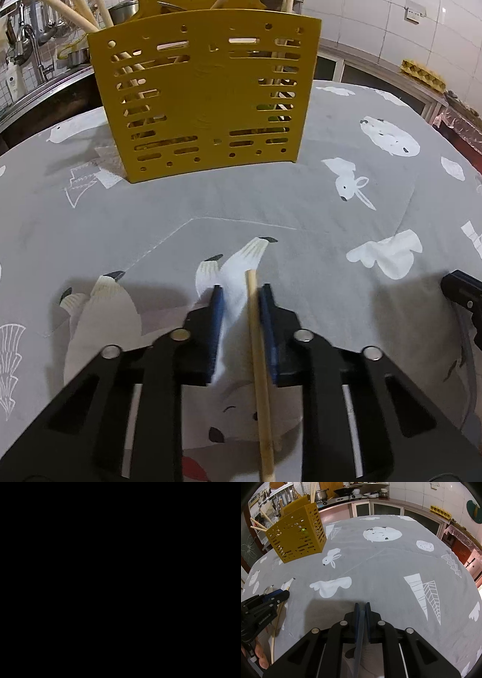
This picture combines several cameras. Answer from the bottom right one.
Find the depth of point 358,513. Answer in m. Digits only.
1.05
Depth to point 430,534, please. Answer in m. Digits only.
0.24
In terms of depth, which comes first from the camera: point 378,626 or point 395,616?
point 378,626
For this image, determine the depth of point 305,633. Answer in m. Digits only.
0.10
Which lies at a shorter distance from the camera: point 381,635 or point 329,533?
point 381,635
